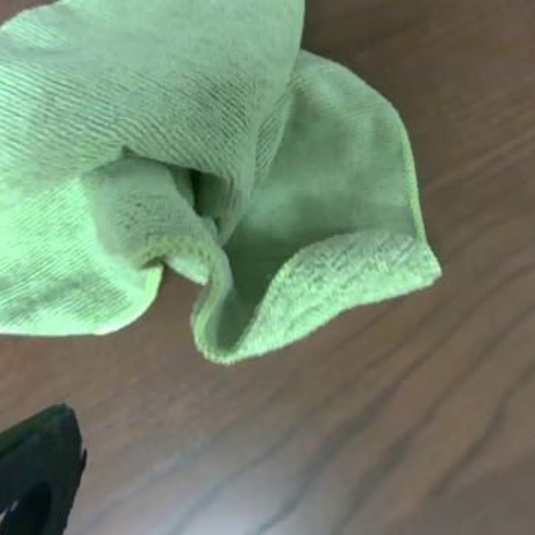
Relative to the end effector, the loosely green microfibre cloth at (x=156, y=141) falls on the left.
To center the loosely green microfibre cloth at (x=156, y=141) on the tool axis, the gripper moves 4.6 cm to the left and 4.4 cm up.
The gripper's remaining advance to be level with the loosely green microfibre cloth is 7.9 cm.
